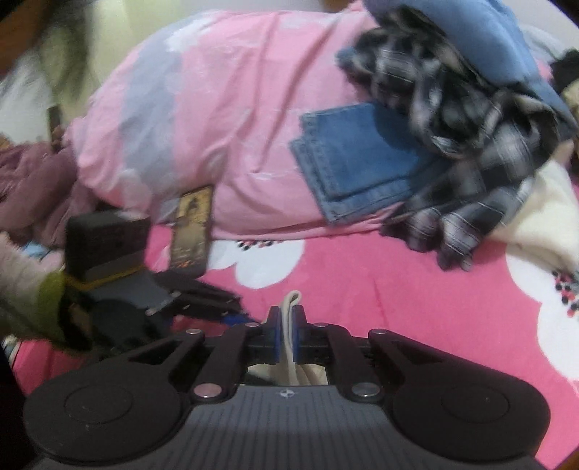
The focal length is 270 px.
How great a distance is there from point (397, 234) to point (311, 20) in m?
0.429

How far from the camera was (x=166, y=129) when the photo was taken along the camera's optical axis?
0.424 metres

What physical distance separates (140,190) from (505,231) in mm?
590

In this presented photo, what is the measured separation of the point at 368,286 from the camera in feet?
0.896

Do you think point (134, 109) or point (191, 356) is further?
point (134, 109)

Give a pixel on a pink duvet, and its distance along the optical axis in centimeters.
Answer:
[203,119], 39.7 centimeters

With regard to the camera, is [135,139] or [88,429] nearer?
[88,429]

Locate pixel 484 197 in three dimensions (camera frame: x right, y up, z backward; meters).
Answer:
(0.202, 0.051, -0.218)

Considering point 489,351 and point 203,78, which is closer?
point 489,351

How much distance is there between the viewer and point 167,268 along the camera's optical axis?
40.9 centimetres

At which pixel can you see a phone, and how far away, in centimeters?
(191, 231), 42.2 centimeters

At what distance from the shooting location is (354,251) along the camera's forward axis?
0.317m

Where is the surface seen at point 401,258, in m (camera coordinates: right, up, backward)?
(0.129, -0.012, -0.286)

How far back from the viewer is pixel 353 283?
28.1 centimetres

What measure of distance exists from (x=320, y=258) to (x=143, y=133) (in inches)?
16.08

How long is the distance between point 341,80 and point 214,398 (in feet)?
1.394

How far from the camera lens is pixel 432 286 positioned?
0.246 meters

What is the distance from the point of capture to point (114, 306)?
0.173m

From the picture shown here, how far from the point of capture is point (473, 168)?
0.726ft
